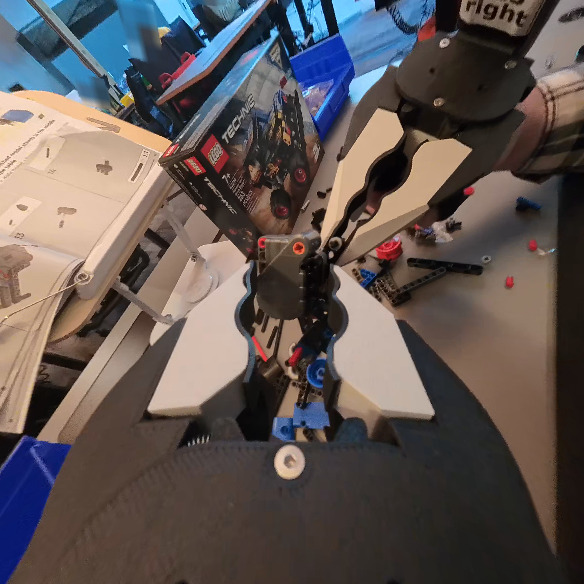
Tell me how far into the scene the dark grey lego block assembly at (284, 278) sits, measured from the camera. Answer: ~5.2 in
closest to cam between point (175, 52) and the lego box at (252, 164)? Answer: The lego box at (252, 164)
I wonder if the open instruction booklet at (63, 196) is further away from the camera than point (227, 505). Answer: Yes
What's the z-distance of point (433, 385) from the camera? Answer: ~2.7 in
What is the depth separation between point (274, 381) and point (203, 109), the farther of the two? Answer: ~1.7 in
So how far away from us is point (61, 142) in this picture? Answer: ~12.2 in
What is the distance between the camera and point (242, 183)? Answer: ~12.6 in
